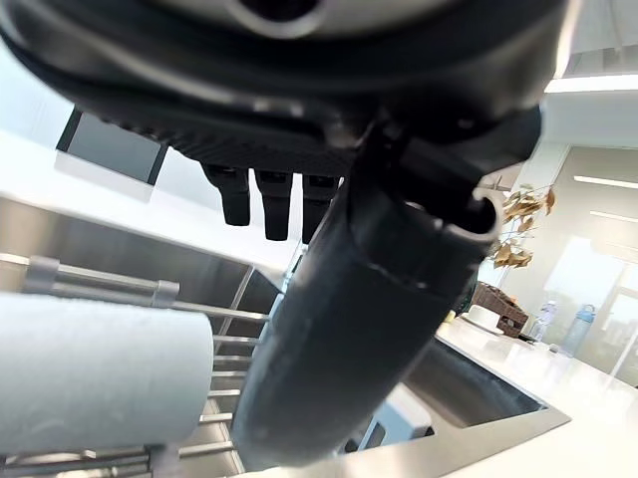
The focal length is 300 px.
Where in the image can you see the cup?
[91,382]

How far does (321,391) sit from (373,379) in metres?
0.013

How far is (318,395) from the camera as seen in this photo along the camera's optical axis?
0.068m

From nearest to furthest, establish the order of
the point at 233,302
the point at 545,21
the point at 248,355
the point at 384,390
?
1. the point at 545,21
2. the point at 384,390
3. the point at 248,355
4. the point at 233,302

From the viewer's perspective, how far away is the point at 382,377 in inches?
2.45

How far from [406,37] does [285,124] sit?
0.023 m

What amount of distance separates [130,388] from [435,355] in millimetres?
532

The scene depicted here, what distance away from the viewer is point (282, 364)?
0.068 meters

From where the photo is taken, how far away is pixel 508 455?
250 mm

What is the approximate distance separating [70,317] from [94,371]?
3.6cm

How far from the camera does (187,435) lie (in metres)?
0.174

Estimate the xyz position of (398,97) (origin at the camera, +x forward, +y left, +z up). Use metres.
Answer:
(0.047, -0.010, 0.023)

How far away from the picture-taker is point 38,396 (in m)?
0.142

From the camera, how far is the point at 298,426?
76 millimetres

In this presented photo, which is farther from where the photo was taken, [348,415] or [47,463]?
[47,463]

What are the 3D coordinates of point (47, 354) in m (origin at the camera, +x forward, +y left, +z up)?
(0.150, 0.141, -0.052)

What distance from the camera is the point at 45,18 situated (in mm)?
40

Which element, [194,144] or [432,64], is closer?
[432,64]
